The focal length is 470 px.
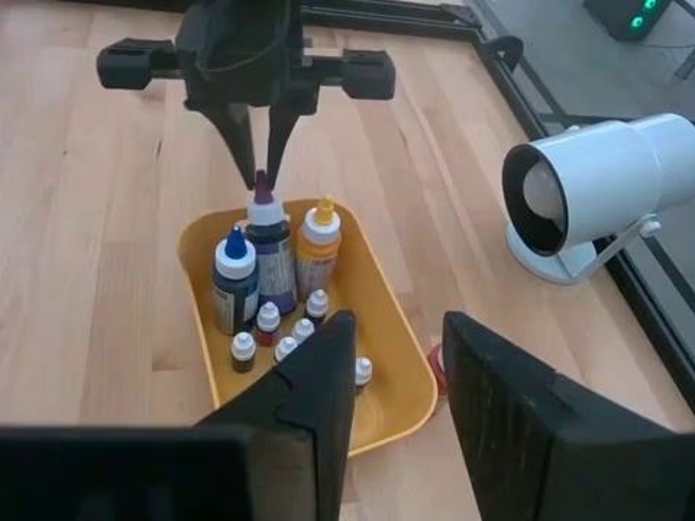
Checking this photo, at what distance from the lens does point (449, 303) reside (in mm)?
458

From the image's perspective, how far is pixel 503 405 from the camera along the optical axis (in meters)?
0.074

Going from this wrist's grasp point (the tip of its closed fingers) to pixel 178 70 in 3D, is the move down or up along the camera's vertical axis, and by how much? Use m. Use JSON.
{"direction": "up", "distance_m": 0.140}

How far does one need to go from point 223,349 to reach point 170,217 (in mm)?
152

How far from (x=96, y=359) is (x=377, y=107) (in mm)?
447

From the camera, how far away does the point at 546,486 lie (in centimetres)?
6.2

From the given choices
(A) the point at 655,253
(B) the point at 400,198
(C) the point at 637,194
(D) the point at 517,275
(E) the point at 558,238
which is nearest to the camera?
(C) the point at 637,194

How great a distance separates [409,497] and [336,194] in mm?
305

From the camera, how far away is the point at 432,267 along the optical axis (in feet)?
1.581

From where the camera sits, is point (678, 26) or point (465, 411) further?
point (678, 26)

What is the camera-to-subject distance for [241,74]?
0.798ft

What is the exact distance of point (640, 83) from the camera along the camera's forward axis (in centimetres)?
262.7

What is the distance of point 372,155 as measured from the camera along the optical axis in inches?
22.36

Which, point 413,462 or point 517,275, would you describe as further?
point 517,275

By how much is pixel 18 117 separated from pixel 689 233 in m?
2.258

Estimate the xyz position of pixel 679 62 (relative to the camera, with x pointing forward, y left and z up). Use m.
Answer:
(2.838, -2.053, 1.221)

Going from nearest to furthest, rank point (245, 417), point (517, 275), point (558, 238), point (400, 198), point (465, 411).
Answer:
1. point (245, 417)
2. point (465, 411)
3. point (558, 238)
4. point (517, 275)
5. point (400, 198)

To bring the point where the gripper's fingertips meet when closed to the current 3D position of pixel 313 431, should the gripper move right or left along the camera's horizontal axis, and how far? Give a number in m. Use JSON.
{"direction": "left", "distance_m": 0.017}

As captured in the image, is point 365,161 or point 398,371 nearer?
point 398,371

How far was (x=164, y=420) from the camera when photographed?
347 millimetres

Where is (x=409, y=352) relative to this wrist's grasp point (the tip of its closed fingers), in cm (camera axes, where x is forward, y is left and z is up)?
(23.0, -3.1, -4.8)

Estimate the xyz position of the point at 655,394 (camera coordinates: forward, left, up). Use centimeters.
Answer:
(43.7, -29.1, -12.7)

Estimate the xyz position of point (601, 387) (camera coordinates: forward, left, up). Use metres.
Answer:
(0.433, -0.237, -0.118)

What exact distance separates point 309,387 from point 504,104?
0.710m

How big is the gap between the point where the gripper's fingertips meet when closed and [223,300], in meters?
0.270

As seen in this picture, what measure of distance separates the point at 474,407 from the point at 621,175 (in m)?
0.385

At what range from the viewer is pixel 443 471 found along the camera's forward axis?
1.188 feet
